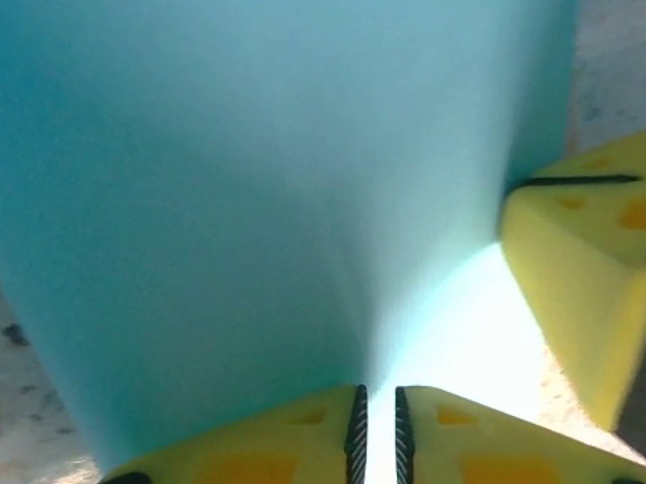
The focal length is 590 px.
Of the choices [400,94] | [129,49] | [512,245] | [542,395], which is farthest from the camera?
[542,395]

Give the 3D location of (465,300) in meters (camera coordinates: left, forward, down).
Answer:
(-0.028, 0.115, 0.012)

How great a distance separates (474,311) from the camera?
0.388 ft

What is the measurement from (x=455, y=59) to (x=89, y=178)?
0.053 meters

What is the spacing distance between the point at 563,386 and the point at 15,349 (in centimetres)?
13.6

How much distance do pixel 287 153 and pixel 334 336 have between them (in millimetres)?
35

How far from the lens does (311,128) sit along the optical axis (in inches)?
3.06

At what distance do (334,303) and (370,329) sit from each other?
11 millimetres

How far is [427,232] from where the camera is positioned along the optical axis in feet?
0.328

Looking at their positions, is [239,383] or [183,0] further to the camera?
[239,383]

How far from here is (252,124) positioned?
0.073m

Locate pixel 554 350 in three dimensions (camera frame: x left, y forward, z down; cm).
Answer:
(-4.0, 10.1, 1.9)

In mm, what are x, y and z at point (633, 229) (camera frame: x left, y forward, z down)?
(-45, 82, -2)

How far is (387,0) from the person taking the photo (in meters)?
0.075

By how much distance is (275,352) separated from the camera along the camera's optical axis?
0.308 ft

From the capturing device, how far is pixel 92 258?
71 millimetres

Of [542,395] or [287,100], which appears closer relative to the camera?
[287,100]

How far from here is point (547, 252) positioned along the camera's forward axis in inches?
3.77

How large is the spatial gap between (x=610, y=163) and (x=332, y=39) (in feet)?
0.192

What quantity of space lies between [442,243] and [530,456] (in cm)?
4.3

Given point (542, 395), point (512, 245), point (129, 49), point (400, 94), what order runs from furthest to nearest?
point (542, 395), point (512, 245), point (400, 94), point (129, 49)

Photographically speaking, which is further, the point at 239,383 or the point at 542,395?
the point at 542,395

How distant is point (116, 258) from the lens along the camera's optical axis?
0.073 m
